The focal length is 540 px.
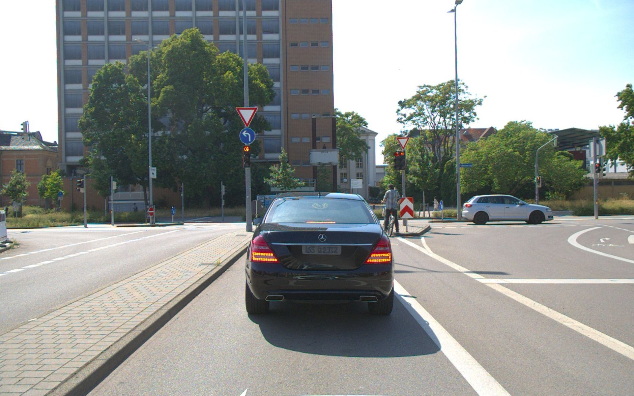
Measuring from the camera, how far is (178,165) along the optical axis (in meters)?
58.1

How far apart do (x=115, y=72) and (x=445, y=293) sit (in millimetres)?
56298

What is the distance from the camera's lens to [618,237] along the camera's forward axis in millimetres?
18457

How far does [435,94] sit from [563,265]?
6781 centimetres

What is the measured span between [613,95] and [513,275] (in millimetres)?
53246

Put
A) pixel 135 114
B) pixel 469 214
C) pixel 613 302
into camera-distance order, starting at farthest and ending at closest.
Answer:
pixel 135 114, pixel 469 214, pixel 613 302

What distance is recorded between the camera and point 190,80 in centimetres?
5856

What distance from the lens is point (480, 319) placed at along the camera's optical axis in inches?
263

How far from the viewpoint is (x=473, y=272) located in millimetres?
10819

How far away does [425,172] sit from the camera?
45671mm

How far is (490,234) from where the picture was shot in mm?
20434

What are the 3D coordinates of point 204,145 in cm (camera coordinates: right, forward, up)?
(-1209, 5849, 543)

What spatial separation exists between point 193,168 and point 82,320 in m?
53.6

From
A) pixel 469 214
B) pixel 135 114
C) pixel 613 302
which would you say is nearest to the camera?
pixel 613 302

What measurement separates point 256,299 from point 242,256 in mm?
6571

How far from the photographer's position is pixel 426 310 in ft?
23.9

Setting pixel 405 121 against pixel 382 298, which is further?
pixel 405 121

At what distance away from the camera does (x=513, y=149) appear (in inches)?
1968

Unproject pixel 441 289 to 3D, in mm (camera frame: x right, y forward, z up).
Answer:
(2021, 8855, -1423)

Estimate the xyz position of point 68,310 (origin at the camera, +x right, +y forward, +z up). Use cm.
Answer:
(-303, 669, -131)

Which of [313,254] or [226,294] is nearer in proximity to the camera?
[313,254]

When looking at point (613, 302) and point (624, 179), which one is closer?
point (613, 302)

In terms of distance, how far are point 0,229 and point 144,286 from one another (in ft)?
41.2
